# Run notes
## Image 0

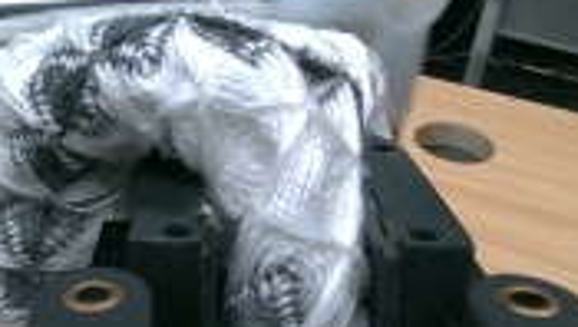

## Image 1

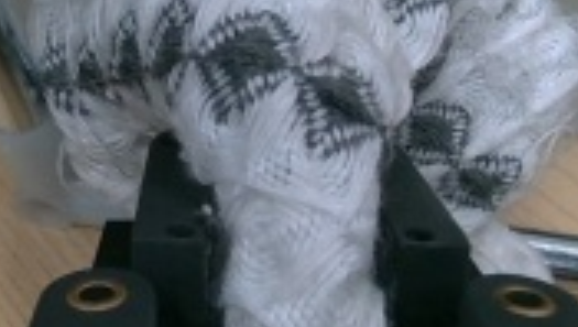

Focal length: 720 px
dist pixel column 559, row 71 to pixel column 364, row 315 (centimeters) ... 5
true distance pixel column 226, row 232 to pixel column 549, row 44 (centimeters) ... 5
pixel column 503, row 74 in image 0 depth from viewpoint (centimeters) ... 178
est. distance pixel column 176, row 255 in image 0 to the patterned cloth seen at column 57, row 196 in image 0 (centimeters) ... 2
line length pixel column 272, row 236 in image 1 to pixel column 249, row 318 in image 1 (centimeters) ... 1
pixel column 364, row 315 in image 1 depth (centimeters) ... 8
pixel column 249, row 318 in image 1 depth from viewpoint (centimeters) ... 8
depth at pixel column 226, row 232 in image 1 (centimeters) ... 8
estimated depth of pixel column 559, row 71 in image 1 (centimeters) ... 10
